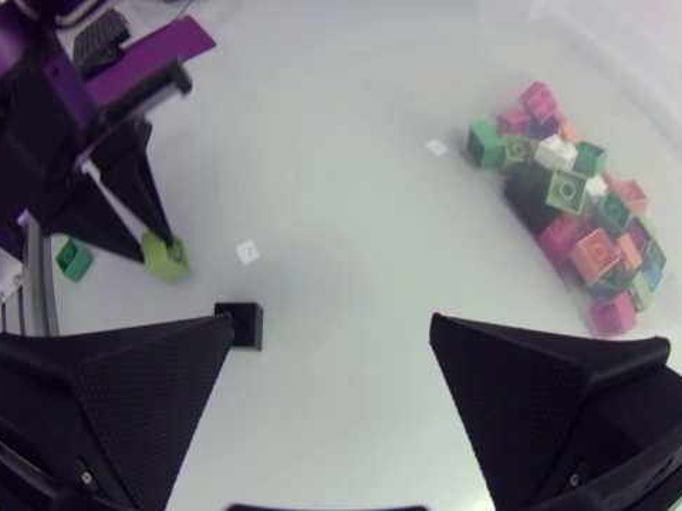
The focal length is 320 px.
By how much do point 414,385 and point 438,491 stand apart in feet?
0.27

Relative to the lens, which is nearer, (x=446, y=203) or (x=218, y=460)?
(x=218, y=460)

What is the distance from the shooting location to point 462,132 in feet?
0.98

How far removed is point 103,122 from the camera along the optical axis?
12.1cm

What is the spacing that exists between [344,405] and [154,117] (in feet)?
1.30

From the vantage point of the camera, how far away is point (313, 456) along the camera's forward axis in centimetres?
18.7

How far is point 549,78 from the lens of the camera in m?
0.35

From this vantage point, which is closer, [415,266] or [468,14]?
[415,266]

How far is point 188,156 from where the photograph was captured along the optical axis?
0.30m

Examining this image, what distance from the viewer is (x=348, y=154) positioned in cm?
29.0

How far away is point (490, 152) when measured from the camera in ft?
0.82

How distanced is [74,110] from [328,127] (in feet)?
0.79

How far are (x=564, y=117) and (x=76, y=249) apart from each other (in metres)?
0.53

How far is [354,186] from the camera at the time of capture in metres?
0.27

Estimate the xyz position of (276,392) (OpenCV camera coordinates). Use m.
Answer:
(-0.044, 0.095, 0.207)

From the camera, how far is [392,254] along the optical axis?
9.69 inches

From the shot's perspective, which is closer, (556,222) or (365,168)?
(556,222)

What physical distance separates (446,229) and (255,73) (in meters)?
0.31

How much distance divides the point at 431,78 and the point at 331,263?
26.6 cm

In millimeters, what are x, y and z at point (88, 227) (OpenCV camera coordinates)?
(-153, -15, 152)

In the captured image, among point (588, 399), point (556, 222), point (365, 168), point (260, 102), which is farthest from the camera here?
point (260, 102)

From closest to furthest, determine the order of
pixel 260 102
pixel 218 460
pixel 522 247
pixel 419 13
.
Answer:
pixel 218 460 → pixel 522 247 → pixel 260 102 → pixel 419 13

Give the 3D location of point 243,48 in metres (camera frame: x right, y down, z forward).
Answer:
(-0.144, -0.306, 0.394)
